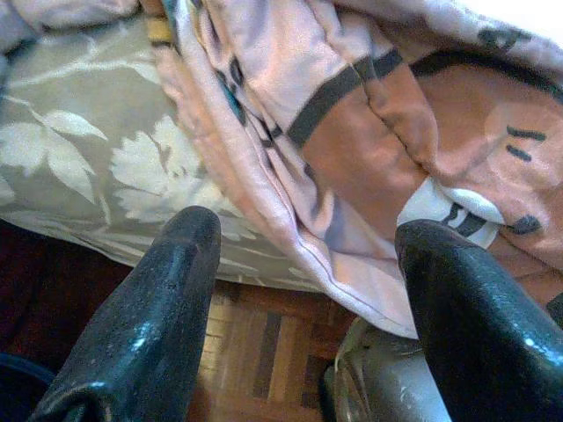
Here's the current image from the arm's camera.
**Please tell me the depth of pixel (252, 108) as seen from the camera. [centimeters]**
16 cm

**Tell me how far into the scene pixel (381, 276) sits, measured from the camera. [centimeters]**
19 cm

**How far away does pixel (289, 144) sit from the point where this was shot? [centimeters]**
17 cm

**Of pixel (456, 366) and pixel (88, 182), which is a longer way from the camera?**
pixel (88, 182)

